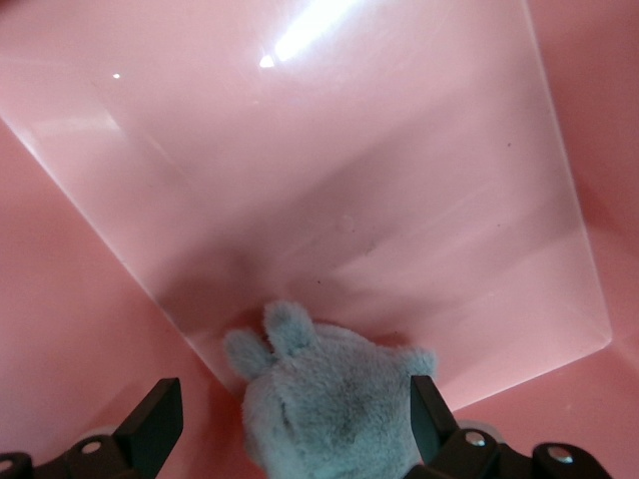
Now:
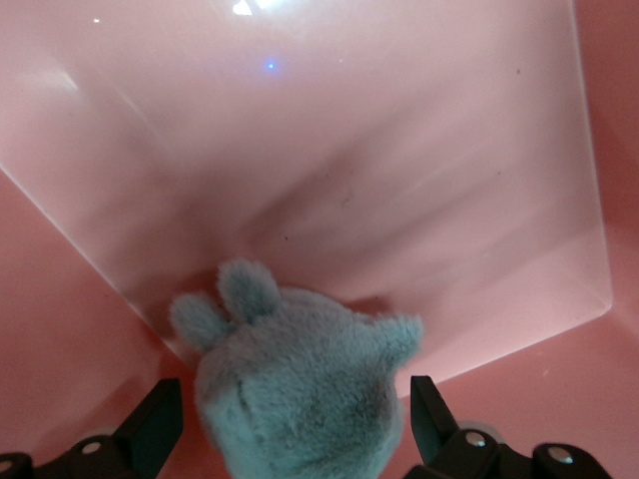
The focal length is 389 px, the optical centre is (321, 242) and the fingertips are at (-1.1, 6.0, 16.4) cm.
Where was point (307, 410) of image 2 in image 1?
[340, 428]
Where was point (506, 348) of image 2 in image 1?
[517, 378]
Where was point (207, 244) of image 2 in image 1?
[252, 287]
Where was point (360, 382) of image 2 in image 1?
[384, 405]
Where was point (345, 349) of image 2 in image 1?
[370, 376]
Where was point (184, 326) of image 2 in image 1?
[235, 357]
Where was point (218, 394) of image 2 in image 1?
[265, 415]
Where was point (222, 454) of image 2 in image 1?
[267, 467]
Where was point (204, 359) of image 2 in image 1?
[252, 385]
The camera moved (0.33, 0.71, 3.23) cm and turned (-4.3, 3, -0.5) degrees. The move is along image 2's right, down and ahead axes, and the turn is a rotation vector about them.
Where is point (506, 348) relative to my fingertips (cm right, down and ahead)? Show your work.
Same point in image 1: (517, 378)
Lens distortion: small
Corrected for the turn = (517, 378) rotated by (4.3, -3, 0.5) degrees = (487, 345)
Parallax in x = 487 - 506 = -19 px
Pixels from centre = 487 - 321 = 166 px
Depth = (focal length * move right - pixels from centre * move ahead) / parallax = (389 * 0.33 - 166 * 3.23) / (-19) = (128.37 - 536.18) / (-19) = -407.81 / (-19) = 21.5 cm
Right of the camera = (x - centre x) * depth / focal length = (506 - 321) * 21.5 / 389 = 10.2 cm
Down from the camera = (y - centre y) * depth / focal length = (348 - 242) * 21.5 / 389 = 5.9 cm
Offset = (right, down, depth) - fingertips = (10.2, 5.9, 21.5) - (-1.1, 6.0, 16.4) = (11.3, -0.1, 5.1) cm
Would closing now pinch that exact spot? no
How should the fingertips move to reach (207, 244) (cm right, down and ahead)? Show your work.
Same point in image 1: (252, 287)
Lens distortion: small
Corrected for the turn = (252, 287) rotated by (4.3, -3, 0.5) degrees = (231, 257)
Parallax in x = 231 - 207 = 24 px
Pixels from centre = 231 - 321 = -90 px
Depth = (focal length * move right - pixels from centre * move ahead) / parallax = (389 * 0.33 - (-90) * 3.23) / 24 = (128.37 - (-290.7)) / 24 = 419.07 / 24 = 17.5 cm
Right of the camera = (x - centre x) * depth / focal length = (207 - 321) * 17.5 / 389 = -5.1 cm
Down from the camera = (y - centre y) * depth / focal length = (244 - 242) * 17.5 / 389 = 0.1 cm
Offset = (right, down, depth) - fingertips = (-5.1, 0.1, 17.5) - (-1.1, 6.0, 16.4) = (-4.0, -5.9, 1.1) cm
Would closing now pinch that exact spot? no
